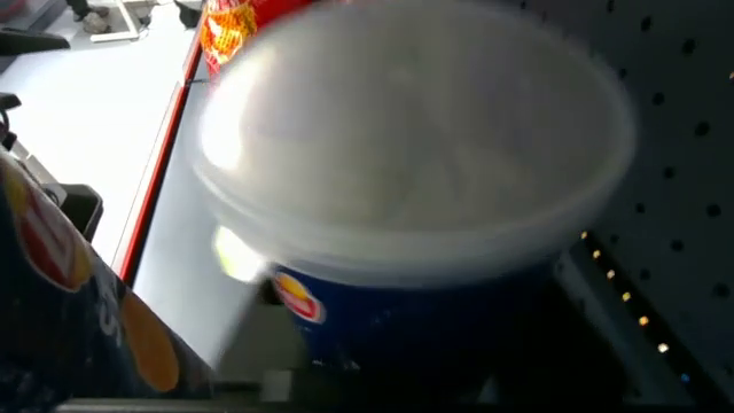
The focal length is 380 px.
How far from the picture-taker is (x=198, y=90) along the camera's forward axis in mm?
459

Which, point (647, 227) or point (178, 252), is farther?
point (178, 252)

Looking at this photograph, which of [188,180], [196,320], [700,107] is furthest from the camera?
[188,180]

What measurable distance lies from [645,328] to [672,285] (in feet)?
0.105

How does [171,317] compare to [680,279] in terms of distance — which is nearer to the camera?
[680,279]

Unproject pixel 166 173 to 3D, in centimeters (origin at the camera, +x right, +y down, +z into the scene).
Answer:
(-19.0, -3.1, 36.4)

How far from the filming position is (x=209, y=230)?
12.66 inches

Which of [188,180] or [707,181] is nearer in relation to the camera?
[707,181]

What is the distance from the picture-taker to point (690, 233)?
0.581 feet

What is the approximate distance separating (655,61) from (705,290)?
0.113m

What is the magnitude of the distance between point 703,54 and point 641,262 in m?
0.105

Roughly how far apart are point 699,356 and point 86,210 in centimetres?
61.7

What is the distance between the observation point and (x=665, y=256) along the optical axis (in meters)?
0.191

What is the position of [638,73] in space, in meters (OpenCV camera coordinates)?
(0.144, -0.069, 0.197)

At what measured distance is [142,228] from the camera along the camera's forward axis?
0.321 meters

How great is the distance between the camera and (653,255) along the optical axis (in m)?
0.198

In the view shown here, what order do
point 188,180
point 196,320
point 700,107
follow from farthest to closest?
point 188,180 → point 196,320 → point 700,107

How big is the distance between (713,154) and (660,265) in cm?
6.2

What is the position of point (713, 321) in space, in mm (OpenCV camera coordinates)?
(159, 53, 171)

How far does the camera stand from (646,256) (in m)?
0.202

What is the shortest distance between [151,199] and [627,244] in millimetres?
368

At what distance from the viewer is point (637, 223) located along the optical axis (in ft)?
0.678

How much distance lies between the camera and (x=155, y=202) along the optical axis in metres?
0.341
